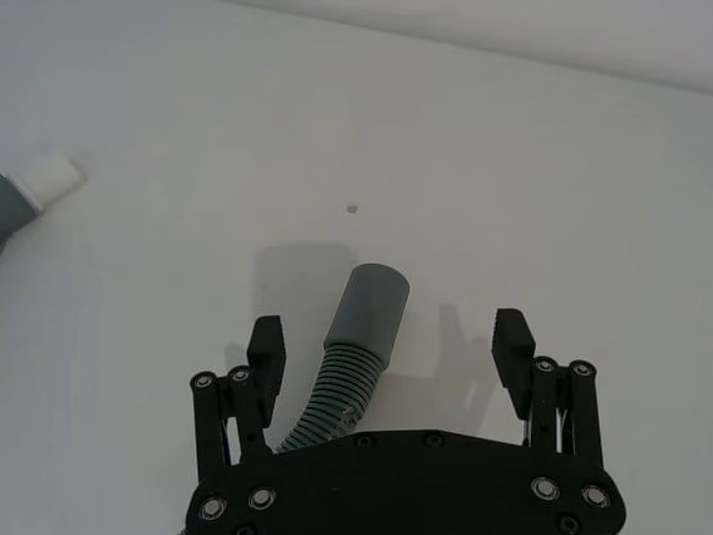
Q: what is distance of the point at 601,312 to the camera
A rough figure will do.
A: ~226 millimeters.
Q: How far away does the point at 434,342 sit from the point where this was shot? A rough figure will do.
A: ~216 millimeters.
Q: So how far is the point at 375,35 from the point at 601,312? A rough figure will do.
A: ~219 millimeters.
